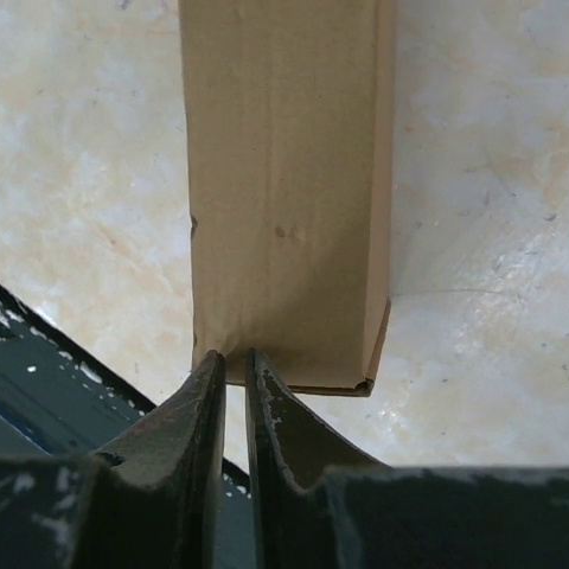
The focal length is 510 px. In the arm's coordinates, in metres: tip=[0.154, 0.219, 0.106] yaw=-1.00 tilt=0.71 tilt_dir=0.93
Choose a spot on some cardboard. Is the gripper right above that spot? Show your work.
Cardboard: pixel (288, 62)
Going straight down, the gripper lands at: (299, 290)
Gap right in the image ≈ 0.014 m (as if seen from straight overhead; perspective puts the point's pixel left of the landing spot)
Gap up in the image ≈ 0.080 m
Image right, in the arm's axes = (cos(yaw), sin(yaw)) = (cos(-1.00), sin(-1.00)) = (0.540, -0.841)
Image up, in the arm's axes = (-sin(yaw), cos(yaw)) = (0.841, 0.540)
Move = gap right * image right + gap up * image up = 0.014 * (0.540, -0.841) + 0.080 * (0.841, 0.540) = (0.075, 0.031) m
Goal = tip + move = (0.154, 0.219) + (0.075, 0.031) = (0.229, 0.250) m
Distance to move = sqrt(0.075^2 + 0.031^2) = 0.081 m
Lined up (within 0.02 m)? 0.081 >= 0.02, so no
